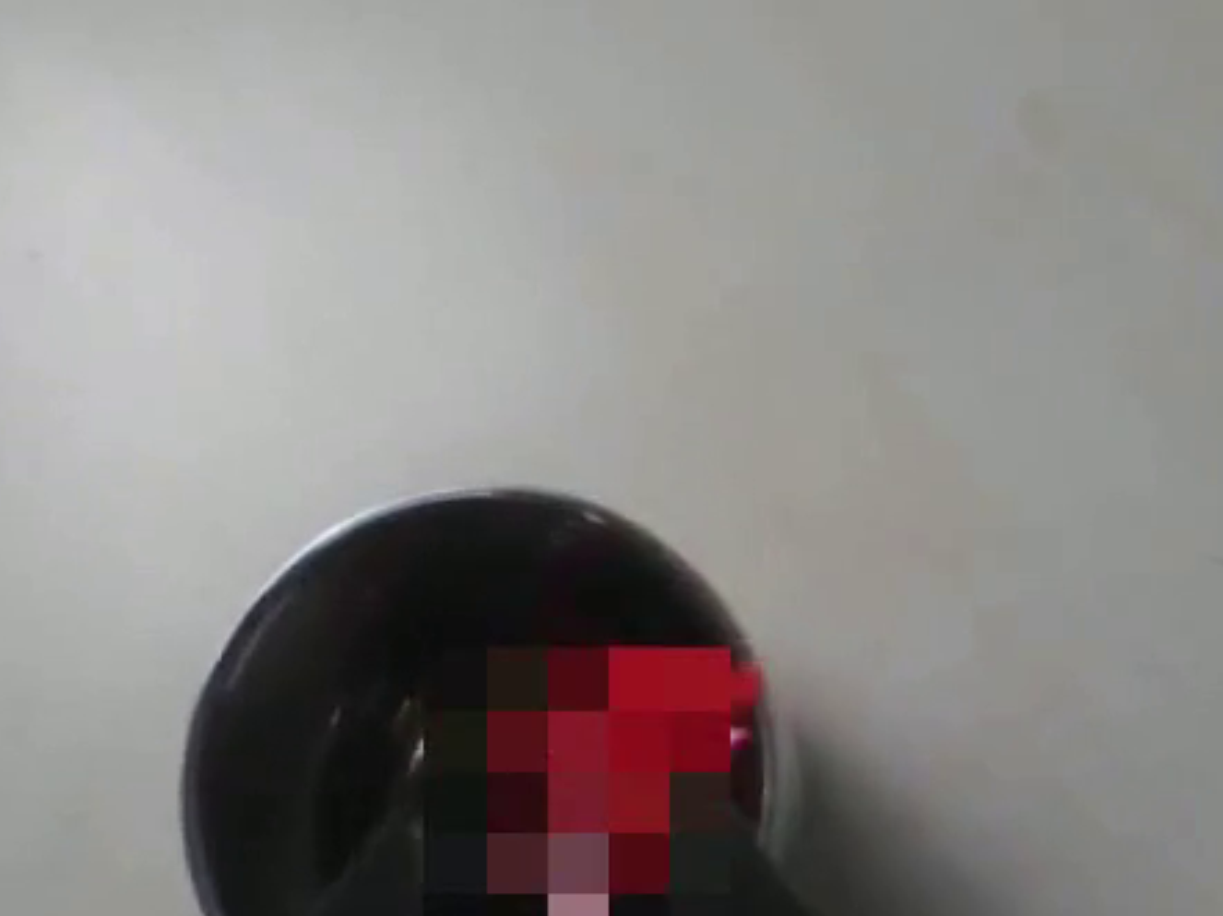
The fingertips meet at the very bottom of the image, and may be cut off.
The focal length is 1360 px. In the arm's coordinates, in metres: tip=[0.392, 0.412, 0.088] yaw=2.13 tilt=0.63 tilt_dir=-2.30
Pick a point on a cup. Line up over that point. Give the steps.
Cup: at (253, 743)
Going straight down, the gripper lands at: (680, 874)
Offset right in the picture ~ -0.046 m
Offset up in the picture ~ 0.016 m
Picture right, in the arm's axes = (cos(yaw), sin(yaw)) = (cos(2.13), sin(2.13)) = (-0.531, 0.848)
Picture up, in the arm's axes = (-sin(yaw), cos(yaw)) = (-0.848, -0.531)
Move = offset right * picture right + offset up * picture up = -0.046 * (-0.531, 0.848) + 0.016 * (-0.848, -0.531) = (0.011, -0.048) m
Goal = tip + move = (0.392, 0.412) + (0.011, -0.048) = (0.403, 0.364) m
Distance to move = sqrt(0.011**2 + (-0.048)**2) = 0.049 m
Already lined up (within 0.02 m)? 0.049 >= 0.02, so no
